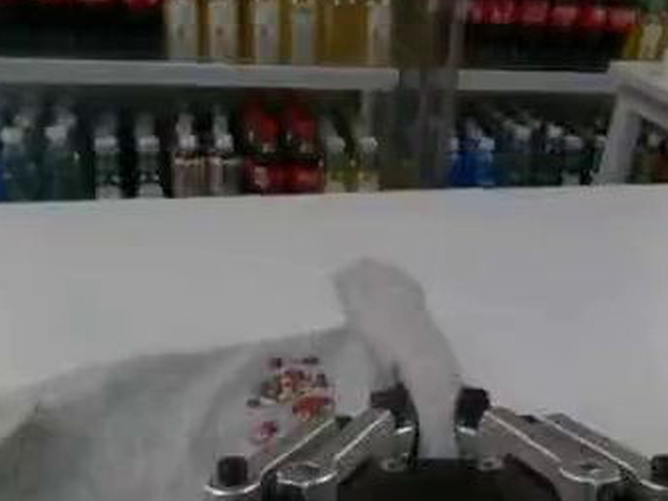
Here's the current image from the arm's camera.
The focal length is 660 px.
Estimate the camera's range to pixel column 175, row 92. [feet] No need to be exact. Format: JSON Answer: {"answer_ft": 5}
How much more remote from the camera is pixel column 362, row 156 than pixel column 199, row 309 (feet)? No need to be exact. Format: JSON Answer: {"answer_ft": 3}
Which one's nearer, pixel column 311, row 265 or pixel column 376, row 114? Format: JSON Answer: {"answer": "pixel column 311, row 265"}
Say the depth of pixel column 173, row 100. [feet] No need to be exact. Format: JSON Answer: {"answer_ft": 5}
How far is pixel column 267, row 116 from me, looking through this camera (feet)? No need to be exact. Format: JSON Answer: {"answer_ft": 4}
